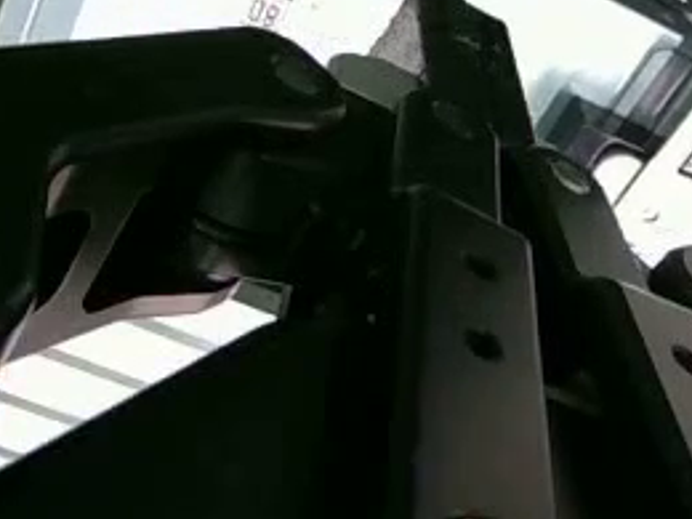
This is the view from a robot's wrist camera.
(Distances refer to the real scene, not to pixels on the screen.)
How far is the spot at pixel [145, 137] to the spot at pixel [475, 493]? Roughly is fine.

2 in.

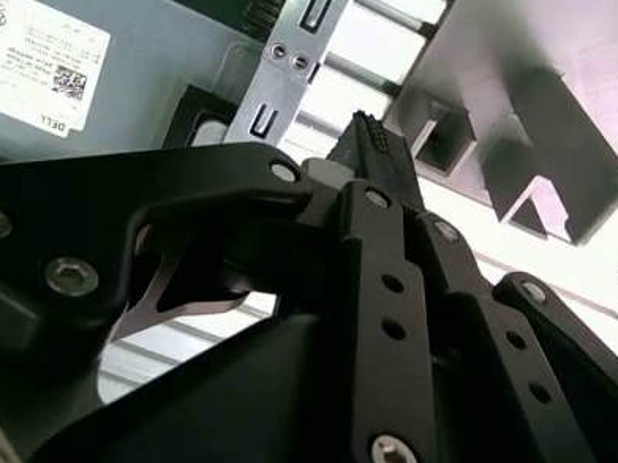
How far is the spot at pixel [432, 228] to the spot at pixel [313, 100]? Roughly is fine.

10 in.

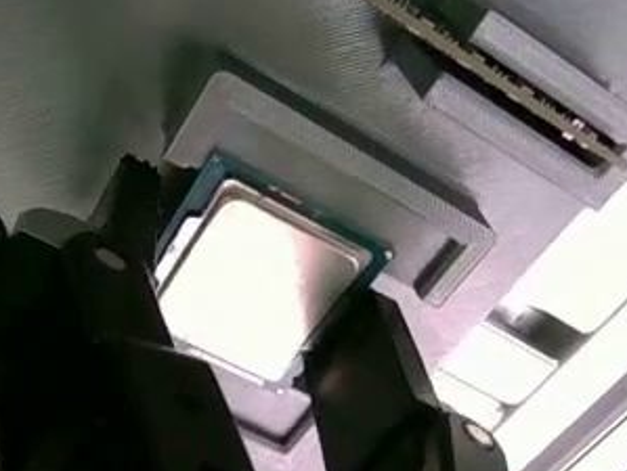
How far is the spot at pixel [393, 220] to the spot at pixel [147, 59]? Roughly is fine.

2 in.

